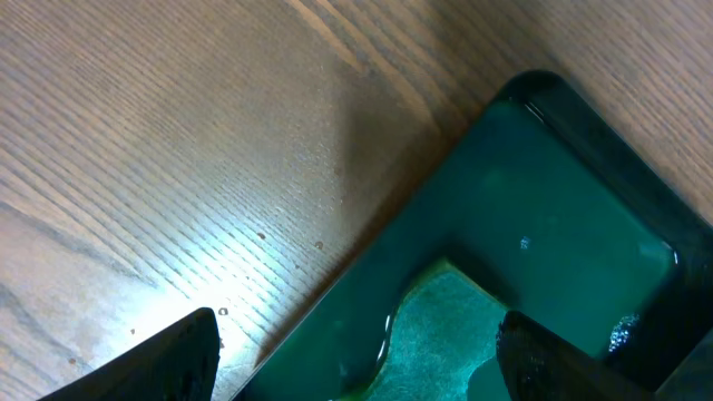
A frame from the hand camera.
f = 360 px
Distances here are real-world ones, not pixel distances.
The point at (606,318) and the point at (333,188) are 205 mm apart.
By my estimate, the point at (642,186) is 231 mm from the camera.
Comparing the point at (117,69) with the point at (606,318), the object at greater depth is the point at (606,318).
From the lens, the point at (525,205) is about 235 mm away.
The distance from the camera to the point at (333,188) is 226 mm.
